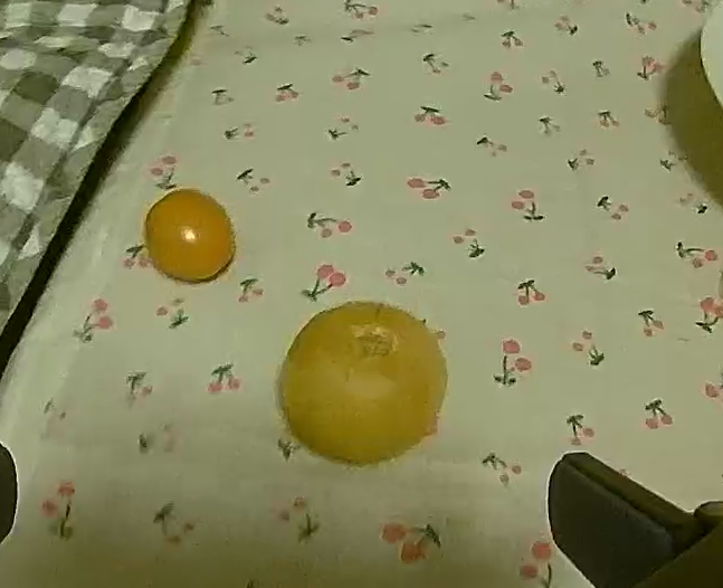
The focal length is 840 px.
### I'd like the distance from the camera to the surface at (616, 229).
32.8 cm

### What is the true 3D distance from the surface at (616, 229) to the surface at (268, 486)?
17.3 cm

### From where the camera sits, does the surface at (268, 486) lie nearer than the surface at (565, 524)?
No

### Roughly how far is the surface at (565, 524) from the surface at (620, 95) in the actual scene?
29.8 cm

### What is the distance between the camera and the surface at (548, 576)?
23.9 cm

